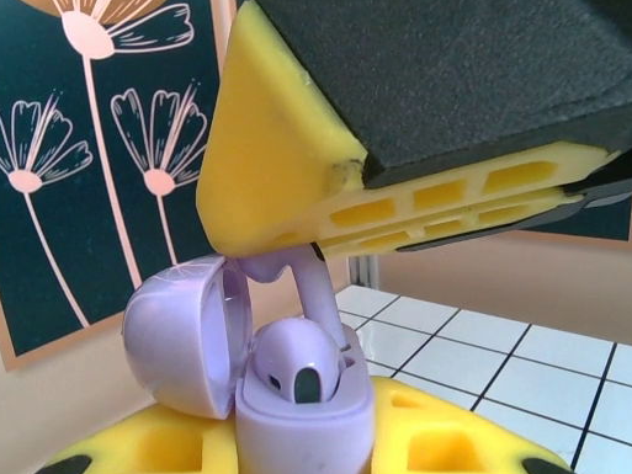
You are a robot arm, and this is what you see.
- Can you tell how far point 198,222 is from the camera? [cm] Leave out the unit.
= 62
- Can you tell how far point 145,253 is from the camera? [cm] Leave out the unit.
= 56
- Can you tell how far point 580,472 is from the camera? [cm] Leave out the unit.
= 43
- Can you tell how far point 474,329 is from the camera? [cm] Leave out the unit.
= 68
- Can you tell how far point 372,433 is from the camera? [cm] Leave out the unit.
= 7
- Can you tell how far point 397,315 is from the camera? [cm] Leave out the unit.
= 73
